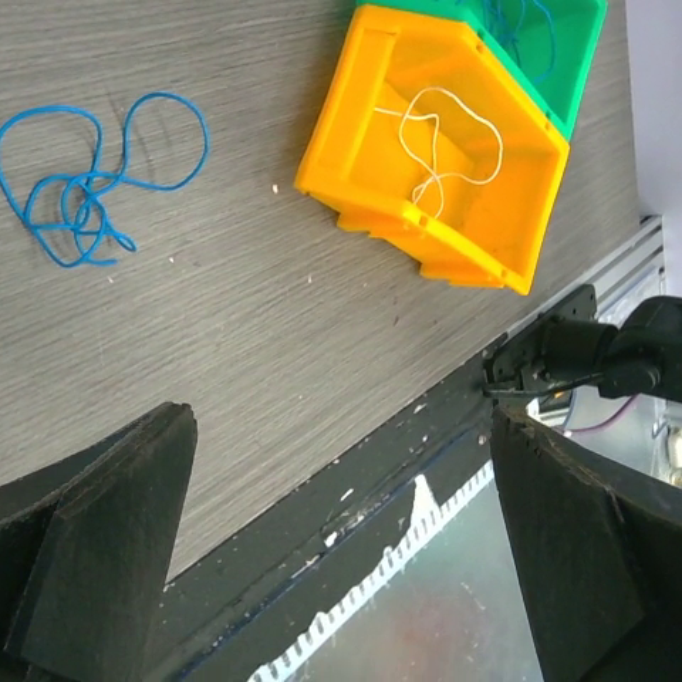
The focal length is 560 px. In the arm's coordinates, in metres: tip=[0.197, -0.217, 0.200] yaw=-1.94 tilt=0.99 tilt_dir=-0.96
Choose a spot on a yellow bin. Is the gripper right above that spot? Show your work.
Yellow bin: pixel (357, 135)
Spot straight below the gripper: (109, 349)
Offset right in the picture ~ 0.128 m
Offset up in the picture ~ 0.119 m
Picture right, in the arm's axes = (cos(yaw), sin(yaw)) = (cos(-1.94), sin(-1.94)) = (-0.361, -0.933)
Picture up, in the arm's axes = (-sin(yaw), cos(yaw)) = (0.933, -0.361)
Move = offset right * picture right + offset up * picture up = 0.128 * (-0.361, -0.933) + 0.119 * (0.933, -0.361) = (0.065, -0.162) m
Goal = tip + move = (0.197, -0.217) + (0.065, -0.162) = (0.262, -0.379) m
Distance to move = sqrt(0.065**2 + (-0.162)**2) = 0.175 m
Lined up (within 0.02 m)? 0.175 >= 0.02, so no
